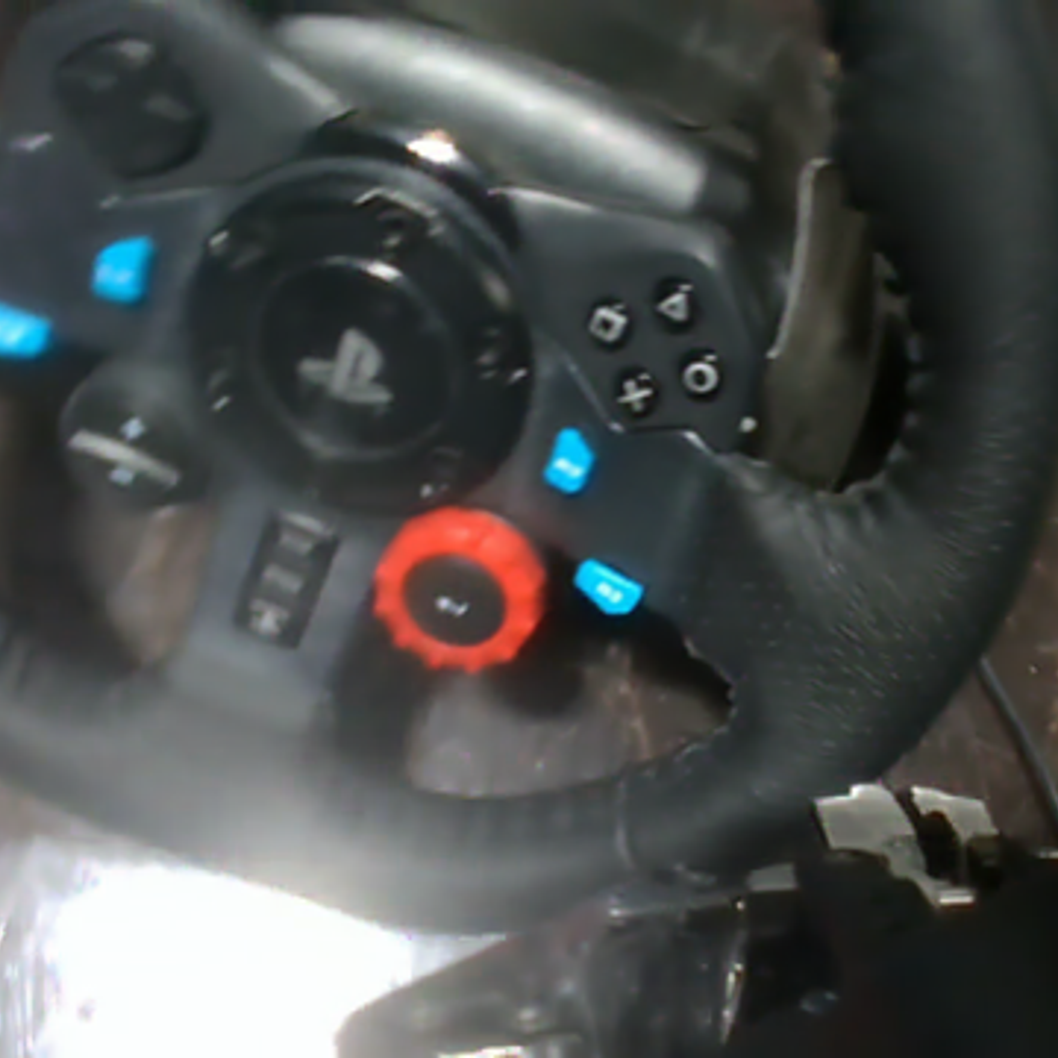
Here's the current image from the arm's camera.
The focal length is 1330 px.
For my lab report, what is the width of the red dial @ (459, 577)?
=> about 3.4 cm
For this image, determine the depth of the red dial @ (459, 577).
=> about 27.5 cm
